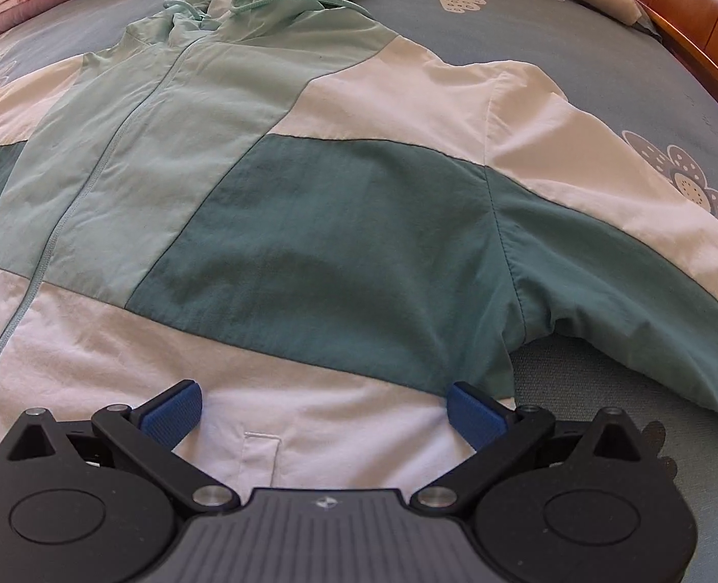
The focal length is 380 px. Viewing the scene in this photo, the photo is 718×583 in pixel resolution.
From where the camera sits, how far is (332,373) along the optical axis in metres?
0.14

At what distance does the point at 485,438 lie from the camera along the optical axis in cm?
10.0

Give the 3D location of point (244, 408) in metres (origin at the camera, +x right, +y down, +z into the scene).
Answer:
(-0.042, 0.043, 0.132)

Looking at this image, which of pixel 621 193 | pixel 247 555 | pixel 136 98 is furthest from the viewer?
pixel 136 98

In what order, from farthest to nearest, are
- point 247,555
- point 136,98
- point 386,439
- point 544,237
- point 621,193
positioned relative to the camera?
1. point 136,98
2. point 621,193
3. point 544,237
4. point 386,439
5. point 247,555

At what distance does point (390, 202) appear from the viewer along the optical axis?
0.575 ft

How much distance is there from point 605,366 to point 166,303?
20.3 centimetres

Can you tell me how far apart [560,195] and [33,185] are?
1.092ft

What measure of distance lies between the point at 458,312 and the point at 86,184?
22.4 centimetres

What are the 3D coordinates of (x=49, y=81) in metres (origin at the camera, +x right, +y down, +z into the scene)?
(-0.325, -0.233, 0.259)

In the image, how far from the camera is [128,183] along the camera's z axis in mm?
184

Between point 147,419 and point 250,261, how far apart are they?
0.09m

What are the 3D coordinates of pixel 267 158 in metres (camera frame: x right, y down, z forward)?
(-0.047, -0.071, 0.189)

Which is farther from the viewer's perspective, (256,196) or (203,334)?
(256,196)

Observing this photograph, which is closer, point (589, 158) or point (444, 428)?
point (444, 428)

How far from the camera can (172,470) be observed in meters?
0.06

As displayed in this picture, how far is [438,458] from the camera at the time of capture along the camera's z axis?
4.94 inches

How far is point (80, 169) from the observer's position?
0.19 meters

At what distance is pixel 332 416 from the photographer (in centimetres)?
13.2

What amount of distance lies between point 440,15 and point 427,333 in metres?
0.38

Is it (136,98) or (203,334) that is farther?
(136,98)

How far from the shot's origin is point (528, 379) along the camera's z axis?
5.84 inches

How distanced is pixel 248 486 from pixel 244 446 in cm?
1.5
